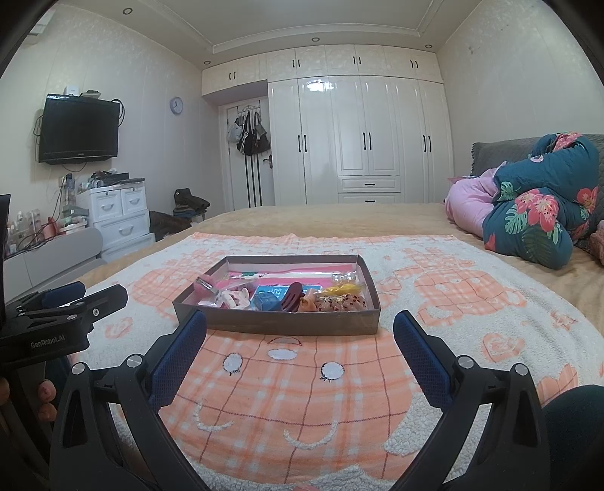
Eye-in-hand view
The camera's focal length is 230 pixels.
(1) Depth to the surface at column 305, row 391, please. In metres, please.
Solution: Roughly 0.196 m.
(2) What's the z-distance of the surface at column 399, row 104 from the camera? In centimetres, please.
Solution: Close to 231.7 cm.
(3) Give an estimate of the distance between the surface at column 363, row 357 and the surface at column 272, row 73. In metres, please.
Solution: Roughly 3.294 m in a straight line.
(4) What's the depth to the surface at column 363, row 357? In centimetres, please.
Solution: Around 24.1 cm.
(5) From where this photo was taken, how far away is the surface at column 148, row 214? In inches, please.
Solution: 61.7 in.
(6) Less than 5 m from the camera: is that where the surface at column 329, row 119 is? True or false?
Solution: true
